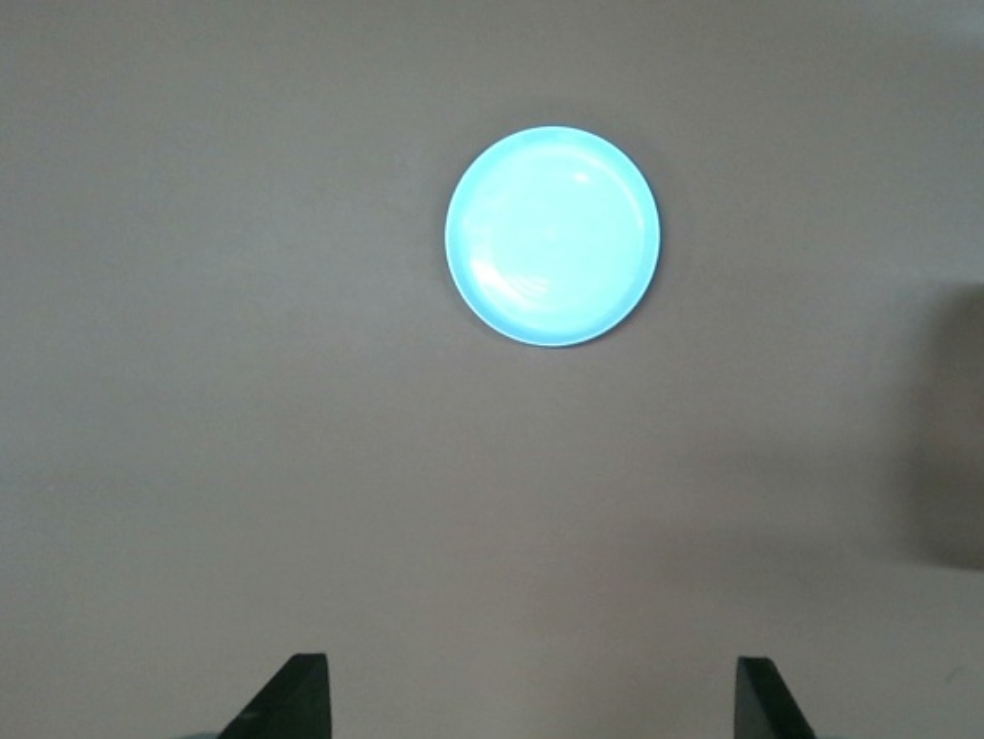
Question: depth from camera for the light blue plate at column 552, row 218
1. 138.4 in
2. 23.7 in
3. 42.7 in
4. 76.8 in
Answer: 2

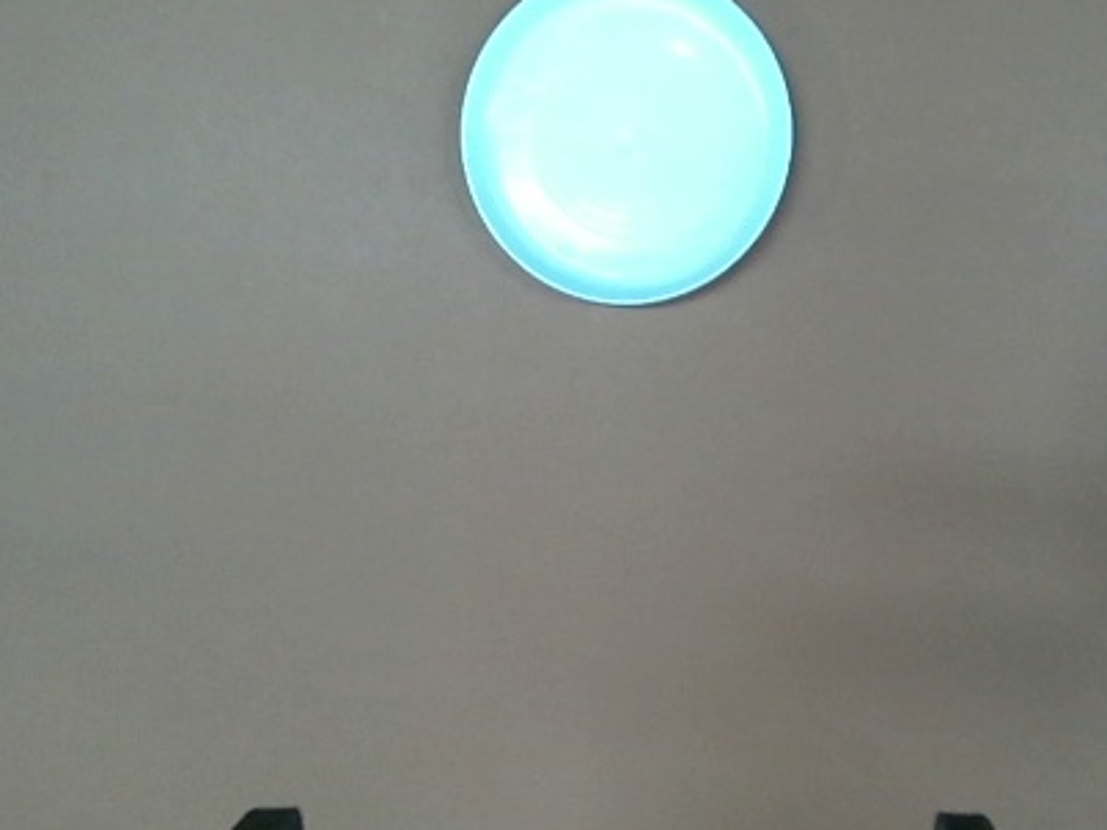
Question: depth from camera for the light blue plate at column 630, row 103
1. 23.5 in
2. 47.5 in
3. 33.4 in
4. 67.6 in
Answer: 1

